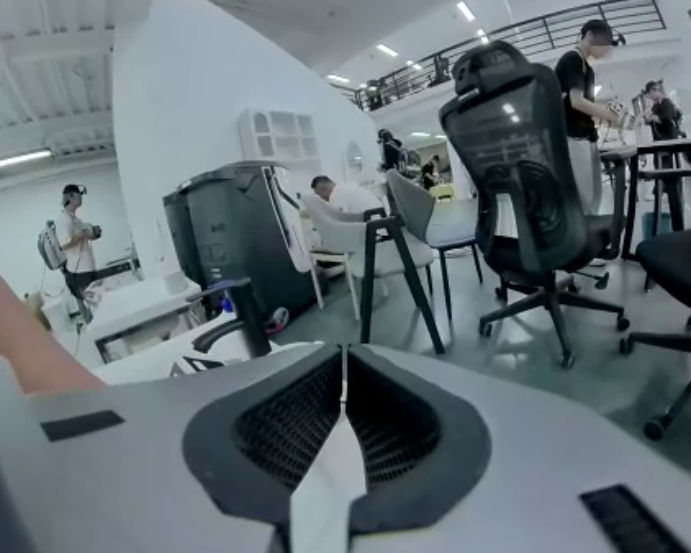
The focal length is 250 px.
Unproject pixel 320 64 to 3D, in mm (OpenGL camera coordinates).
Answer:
(-732, 5854, -5323)

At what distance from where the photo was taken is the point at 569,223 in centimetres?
61.5

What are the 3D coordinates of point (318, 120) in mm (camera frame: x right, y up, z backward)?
(-419, 2346, -3250)

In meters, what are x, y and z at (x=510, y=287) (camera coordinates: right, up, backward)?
(0.889, -0.087, -1.221)

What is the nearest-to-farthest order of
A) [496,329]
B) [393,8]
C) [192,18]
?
1. [496,329]
2. [192,18]
3. [393,8]

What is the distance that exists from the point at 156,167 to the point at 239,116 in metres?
1.558

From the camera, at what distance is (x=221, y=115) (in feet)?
7.410

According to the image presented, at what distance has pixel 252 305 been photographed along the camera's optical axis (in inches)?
15.50

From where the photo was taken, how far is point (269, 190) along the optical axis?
1.470 metres

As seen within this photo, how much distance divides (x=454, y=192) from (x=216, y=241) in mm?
5509

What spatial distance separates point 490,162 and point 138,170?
203.6 cm

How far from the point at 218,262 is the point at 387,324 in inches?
42.49

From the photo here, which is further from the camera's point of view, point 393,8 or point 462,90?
point 393,8

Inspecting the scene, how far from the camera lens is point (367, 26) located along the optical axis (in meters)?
4.216

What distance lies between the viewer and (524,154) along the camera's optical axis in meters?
0.628

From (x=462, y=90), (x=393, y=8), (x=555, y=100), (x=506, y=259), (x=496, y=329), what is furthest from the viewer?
(x=393, y=8)

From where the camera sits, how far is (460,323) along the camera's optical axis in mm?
1220

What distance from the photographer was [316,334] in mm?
1422

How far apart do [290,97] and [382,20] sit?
4.130 metres

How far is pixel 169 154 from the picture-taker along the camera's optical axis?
75.79 inches

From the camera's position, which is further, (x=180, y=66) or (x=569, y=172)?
(x=180, y=66)

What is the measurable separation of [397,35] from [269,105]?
4.814 metres

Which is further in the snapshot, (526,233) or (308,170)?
(308,170)
